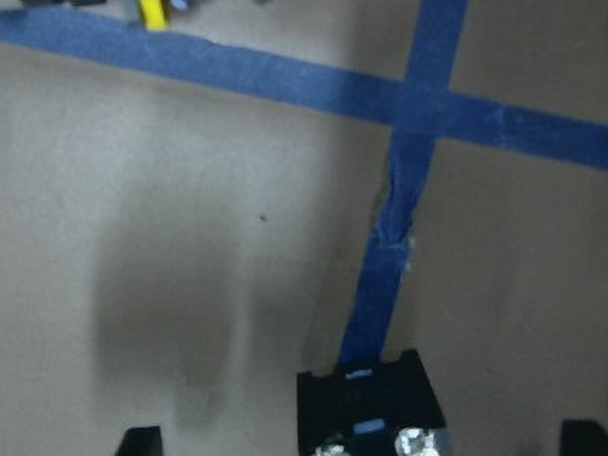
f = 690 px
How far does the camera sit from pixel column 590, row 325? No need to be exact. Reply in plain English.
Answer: 0.17 metres or so.
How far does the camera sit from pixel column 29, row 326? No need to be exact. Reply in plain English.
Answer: 0.16 metres or so.
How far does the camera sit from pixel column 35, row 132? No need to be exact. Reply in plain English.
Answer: 0.15 metres or so.
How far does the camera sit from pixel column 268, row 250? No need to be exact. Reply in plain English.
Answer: 0.16 metres or so.
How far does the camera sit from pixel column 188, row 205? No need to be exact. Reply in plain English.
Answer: 0.16 metres or so.
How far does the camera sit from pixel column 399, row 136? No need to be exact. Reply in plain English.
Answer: 0.15 metres or so.
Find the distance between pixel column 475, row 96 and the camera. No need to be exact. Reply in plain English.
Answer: About 0.15 metres from the camera.
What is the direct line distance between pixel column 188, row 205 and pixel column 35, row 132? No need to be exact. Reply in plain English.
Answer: Estimated: 0.04 metres.
